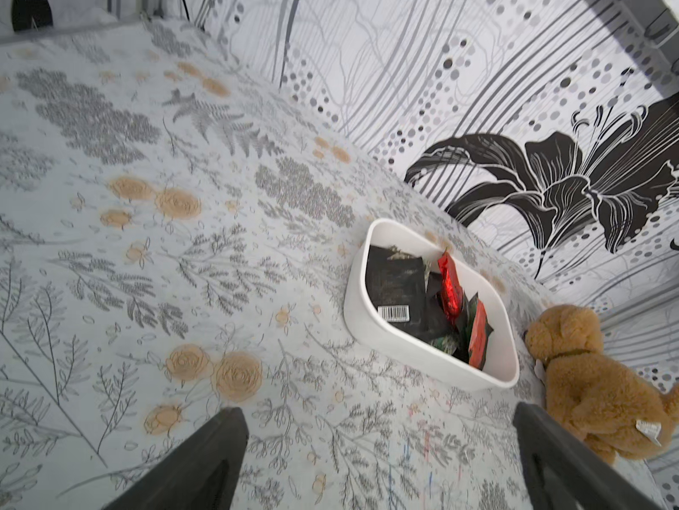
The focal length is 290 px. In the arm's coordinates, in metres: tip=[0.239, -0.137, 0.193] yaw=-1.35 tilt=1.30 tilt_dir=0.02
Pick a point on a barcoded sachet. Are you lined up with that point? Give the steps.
Barcoded sachet: at (394, 302)
Spot straight below the gripper: (226, 491)
Error right in the picture ≈ 0.123 m
Error up in the picture ≈ 0.171 m
Picture right, in the arm's axes = (cos(yaw), sin(yaw)) = (cos(-1.35), sin(-1.35)) = (0.219, -0.976)
Picture up, in the arm's axes = (-sin(yaw), cos(yaw)) = (0.976, 0.219)
Move = error right · picture right + error up · picture up = 0.123 · (0.219, -0.976) + 0.171 · (0.976, 0.219) = (0.194, -0.083) m
New position = tip + move = (0.239, -0.137) + (0.194, -0.083) = (0.433, -0.220) m
Distance to move = √(0.194² + (-0.083)²) = 0.211 m
Lined up (within 0.02 m)? 0.211 ≥ 0.02, so no
